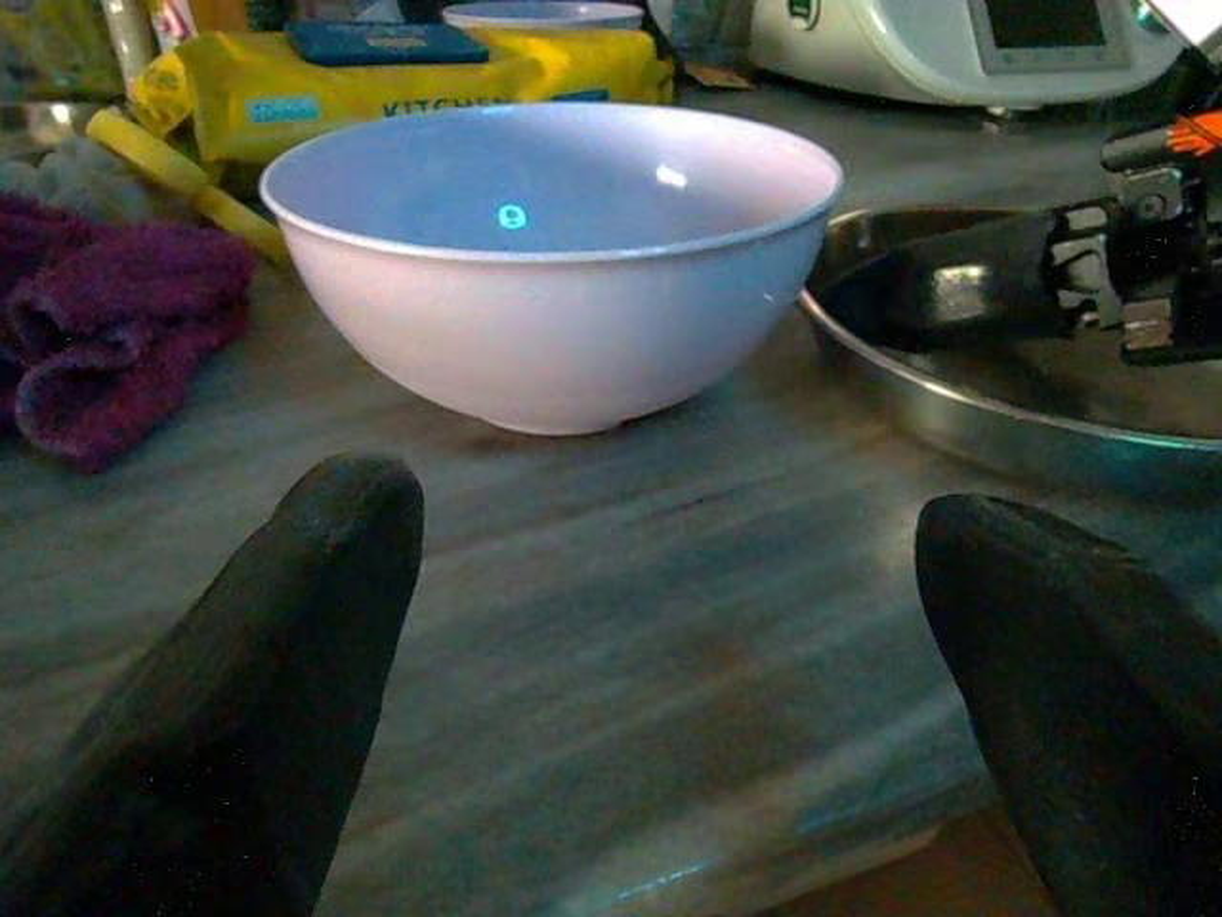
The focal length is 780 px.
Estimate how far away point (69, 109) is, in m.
0.39
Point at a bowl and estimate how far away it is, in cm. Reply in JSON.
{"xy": [547, 260], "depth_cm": 13.1}
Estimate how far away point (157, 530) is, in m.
0.17
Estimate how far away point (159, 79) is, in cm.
31.8
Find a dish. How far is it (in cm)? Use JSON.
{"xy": [993, 409], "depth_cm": 17.1}
